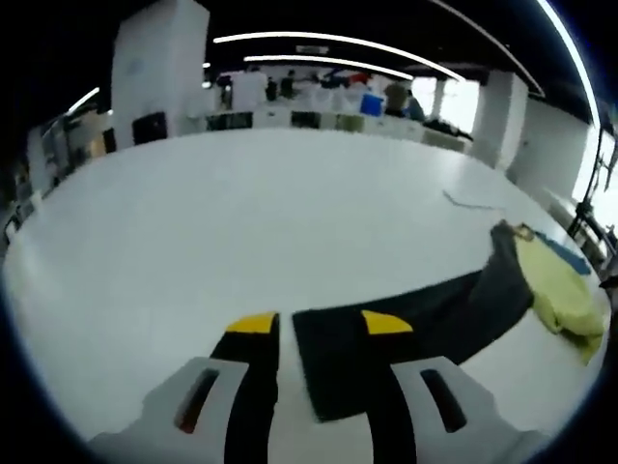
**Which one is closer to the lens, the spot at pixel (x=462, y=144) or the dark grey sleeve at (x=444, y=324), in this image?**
The dark grey sleeve at (x=444, y=324).

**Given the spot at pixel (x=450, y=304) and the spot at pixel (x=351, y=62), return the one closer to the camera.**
The spot at pixel (x=450, y=304).

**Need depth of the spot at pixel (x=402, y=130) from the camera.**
79.5 inches.

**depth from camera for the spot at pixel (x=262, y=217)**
9.8 inches.

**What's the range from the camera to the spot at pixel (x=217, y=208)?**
10.2 inches.

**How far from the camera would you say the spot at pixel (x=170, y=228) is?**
8.4 inches.

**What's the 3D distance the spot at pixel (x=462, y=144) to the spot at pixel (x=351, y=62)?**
172.0 inches.

